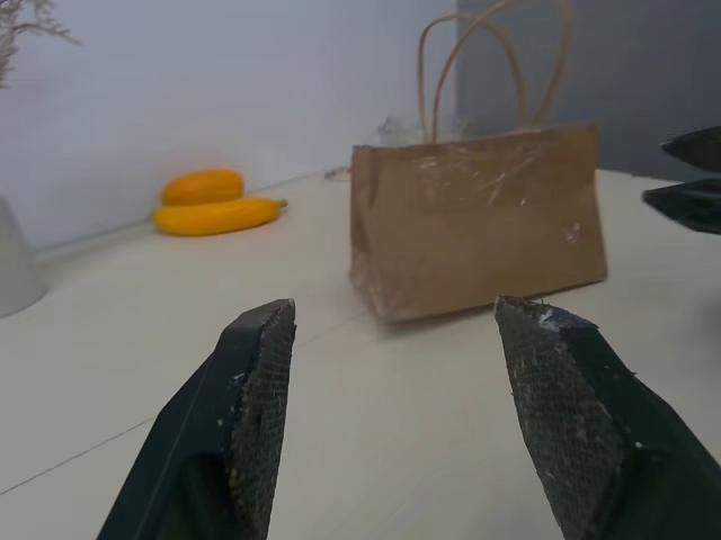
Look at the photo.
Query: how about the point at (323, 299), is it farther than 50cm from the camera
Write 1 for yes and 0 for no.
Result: 0
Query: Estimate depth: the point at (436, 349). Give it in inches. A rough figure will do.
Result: 12in.
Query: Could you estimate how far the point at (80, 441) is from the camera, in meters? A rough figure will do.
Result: 0.26m.
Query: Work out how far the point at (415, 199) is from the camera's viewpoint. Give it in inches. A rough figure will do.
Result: 13in.
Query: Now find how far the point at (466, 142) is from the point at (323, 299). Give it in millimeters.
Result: 171mm.
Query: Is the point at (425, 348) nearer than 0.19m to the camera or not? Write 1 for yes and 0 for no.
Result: 0
